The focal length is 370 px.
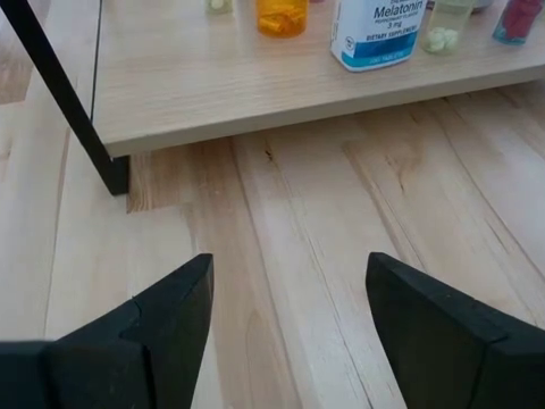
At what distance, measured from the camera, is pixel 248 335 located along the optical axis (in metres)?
0.191

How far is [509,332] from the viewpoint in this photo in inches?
2.47

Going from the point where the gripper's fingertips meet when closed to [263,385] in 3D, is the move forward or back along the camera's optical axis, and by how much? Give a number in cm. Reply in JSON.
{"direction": "forward", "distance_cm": 6.7}

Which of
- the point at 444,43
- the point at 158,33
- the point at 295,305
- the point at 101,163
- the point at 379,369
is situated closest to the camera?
the point at 379,369

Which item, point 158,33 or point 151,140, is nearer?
point 151,140

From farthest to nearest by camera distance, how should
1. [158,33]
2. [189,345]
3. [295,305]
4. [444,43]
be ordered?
[158,33]
[444,43]
[295,305]
[189,345]

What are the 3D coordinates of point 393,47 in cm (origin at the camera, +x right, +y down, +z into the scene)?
(7.5, -9.8, 23.3)

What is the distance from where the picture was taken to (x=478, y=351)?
0.061 meters

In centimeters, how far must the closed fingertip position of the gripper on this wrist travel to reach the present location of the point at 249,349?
9.6

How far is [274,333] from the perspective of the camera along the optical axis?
0.192 meters

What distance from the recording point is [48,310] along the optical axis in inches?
7.84

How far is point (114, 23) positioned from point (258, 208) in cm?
20.0

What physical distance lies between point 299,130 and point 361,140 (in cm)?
4.7

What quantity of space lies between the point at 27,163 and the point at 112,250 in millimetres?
112

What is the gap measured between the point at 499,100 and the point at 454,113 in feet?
0.139

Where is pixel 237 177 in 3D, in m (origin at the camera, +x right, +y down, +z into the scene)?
(-0.024, -0.018, 0.257)

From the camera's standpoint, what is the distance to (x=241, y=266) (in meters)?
0.215

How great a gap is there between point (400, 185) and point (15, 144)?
287 millimetres

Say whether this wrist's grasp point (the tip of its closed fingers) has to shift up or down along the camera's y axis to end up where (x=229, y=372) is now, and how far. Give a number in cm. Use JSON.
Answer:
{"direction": "down", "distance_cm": 6.3}

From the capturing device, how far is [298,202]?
9.57 inches

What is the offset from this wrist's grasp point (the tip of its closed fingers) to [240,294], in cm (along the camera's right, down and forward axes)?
(-2.5, 3.1, 9.6)

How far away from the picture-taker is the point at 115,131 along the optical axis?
21.9cm

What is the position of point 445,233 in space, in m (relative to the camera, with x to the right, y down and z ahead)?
(0.104, 0.017, 0.227)

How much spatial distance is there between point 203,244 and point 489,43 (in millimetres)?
246

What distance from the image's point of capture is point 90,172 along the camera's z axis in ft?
0.857

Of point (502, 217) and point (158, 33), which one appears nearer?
point (502, 217)

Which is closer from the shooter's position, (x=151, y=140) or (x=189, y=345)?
(x=189, y=345)
